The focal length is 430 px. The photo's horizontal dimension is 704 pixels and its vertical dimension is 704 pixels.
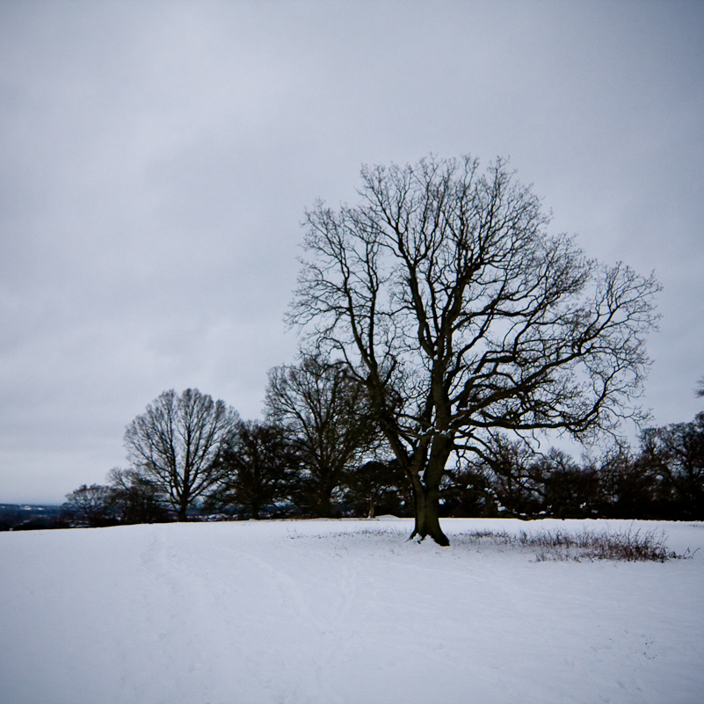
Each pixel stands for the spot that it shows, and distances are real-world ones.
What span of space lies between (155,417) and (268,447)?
11.1m

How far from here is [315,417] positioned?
3456 centimetres

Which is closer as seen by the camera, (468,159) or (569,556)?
(569,556)

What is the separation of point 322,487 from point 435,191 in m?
25.4

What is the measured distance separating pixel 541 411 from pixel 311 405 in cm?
2289

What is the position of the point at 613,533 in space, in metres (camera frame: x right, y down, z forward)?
(10.39, 7.22, 16.92)

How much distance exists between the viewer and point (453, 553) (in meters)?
13.0

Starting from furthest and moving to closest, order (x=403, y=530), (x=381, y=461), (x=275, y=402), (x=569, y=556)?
(x=275, y=402), (x=403, y=530), (x=381, y=461), (x=569, y=556)

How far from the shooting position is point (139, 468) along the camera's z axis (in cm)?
3806

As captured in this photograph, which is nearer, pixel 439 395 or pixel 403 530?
pixel 439 395

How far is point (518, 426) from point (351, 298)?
7.84 metres

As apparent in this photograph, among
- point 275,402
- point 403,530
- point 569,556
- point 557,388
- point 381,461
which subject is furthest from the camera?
point 275,402

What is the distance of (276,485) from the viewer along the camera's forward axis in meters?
37.6

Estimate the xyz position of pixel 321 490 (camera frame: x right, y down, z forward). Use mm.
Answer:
(-2478, 11185, 34344)

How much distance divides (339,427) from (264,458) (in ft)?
80.6

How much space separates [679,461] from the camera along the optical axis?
33.9 metres

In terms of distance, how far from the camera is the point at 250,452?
3756cm

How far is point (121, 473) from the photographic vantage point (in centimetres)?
3969

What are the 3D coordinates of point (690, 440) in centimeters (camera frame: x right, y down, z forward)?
(2498, 655, 3148)

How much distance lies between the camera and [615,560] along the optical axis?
436 inches

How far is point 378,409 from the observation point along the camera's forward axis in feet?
47.8

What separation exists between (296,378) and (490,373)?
20636mm
